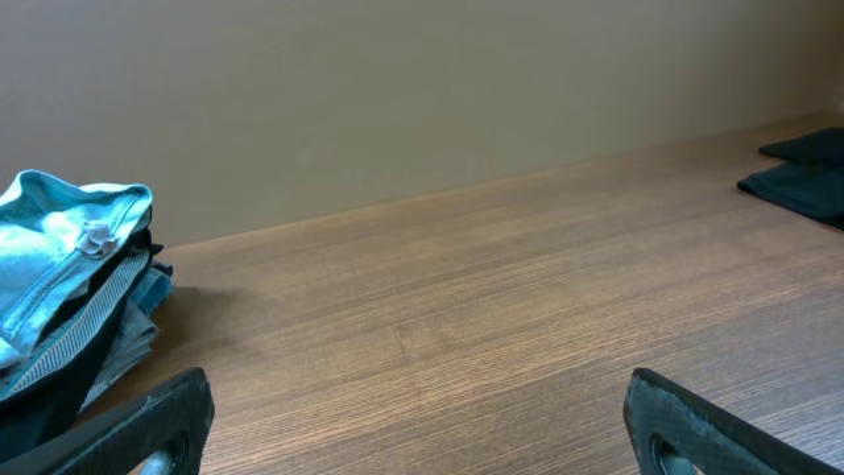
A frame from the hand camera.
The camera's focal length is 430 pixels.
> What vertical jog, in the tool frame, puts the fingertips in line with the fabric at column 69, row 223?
The gripper should go 5.7 centimetres down.
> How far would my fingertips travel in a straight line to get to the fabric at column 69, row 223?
My estimate: 34.8 centimetres.
